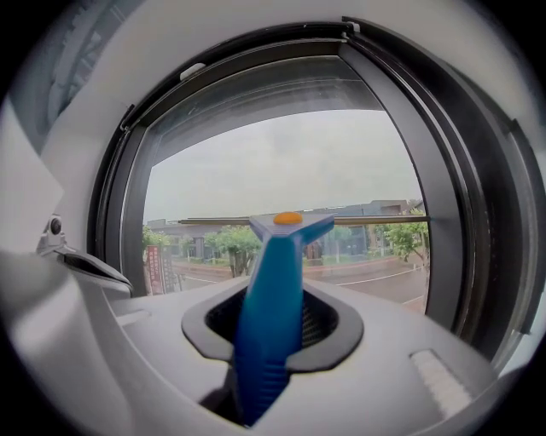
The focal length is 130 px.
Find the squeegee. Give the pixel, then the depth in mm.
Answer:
(273, 265), 77 mm

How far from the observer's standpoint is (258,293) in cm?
6.9

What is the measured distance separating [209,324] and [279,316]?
3.7cm

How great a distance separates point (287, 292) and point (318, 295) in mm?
19

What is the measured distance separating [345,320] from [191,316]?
7.3 centimetres

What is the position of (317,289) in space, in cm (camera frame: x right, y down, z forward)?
(2.7, 4.6, 7.2)

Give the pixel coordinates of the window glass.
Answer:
(281, 163)

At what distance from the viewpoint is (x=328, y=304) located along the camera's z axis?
0.194 ft

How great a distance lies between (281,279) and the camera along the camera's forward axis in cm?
7.2

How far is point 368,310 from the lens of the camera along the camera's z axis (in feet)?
0.163

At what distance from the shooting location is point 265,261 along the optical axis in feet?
0.260

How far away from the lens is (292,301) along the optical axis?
6.6cm

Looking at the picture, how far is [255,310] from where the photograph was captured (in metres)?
0.064

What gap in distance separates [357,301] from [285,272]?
0.046 m

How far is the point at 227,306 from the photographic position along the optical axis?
6.2 cm

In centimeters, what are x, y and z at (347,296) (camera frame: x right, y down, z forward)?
(4.4, 4.9, 6.4)
